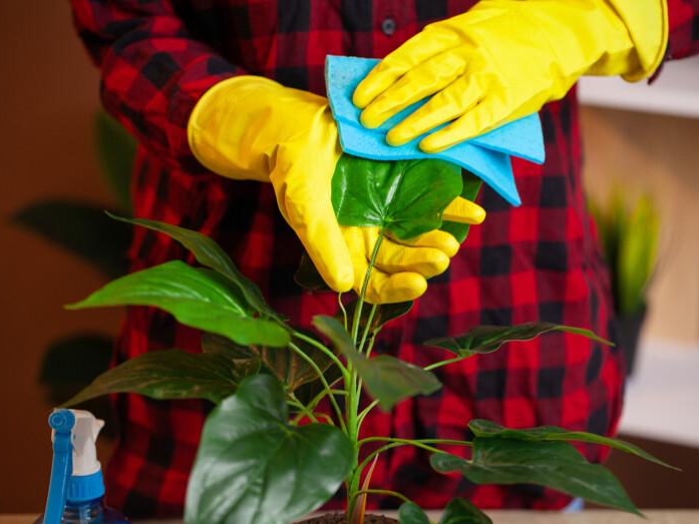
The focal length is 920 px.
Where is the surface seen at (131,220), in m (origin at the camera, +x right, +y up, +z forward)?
(-0.12, 0.02, 0.49)

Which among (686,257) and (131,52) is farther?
(686,257)

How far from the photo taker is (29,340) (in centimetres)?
178

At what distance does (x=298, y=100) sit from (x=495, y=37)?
0.58 ft

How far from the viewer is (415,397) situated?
0.94m

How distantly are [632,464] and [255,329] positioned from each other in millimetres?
1529

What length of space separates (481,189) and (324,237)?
12.0 inches

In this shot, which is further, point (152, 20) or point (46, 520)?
point (152, 20)

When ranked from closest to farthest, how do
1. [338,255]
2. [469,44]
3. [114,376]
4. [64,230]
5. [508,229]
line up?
[114,376] < [338,255] < [469,44] < [508,229] < [64,230]

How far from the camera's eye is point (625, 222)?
150 cm

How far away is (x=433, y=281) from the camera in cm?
93

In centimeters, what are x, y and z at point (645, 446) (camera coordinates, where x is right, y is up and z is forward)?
(55, -34, 170)

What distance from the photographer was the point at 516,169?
931 millimetres

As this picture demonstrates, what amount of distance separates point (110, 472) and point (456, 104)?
567 mm

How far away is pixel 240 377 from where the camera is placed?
0.54m

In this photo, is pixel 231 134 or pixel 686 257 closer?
pixel 231 134

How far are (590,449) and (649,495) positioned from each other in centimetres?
95

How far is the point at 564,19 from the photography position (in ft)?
2.70

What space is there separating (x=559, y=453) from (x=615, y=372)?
1.87 ft

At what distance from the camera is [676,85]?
131 centimetres

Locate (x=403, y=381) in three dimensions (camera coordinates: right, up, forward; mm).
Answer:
(26, -56, 434)

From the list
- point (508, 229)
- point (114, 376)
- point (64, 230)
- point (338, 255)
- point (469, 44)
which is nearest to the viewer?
point (114, 376)

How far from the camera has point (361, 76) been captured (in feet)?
2.37
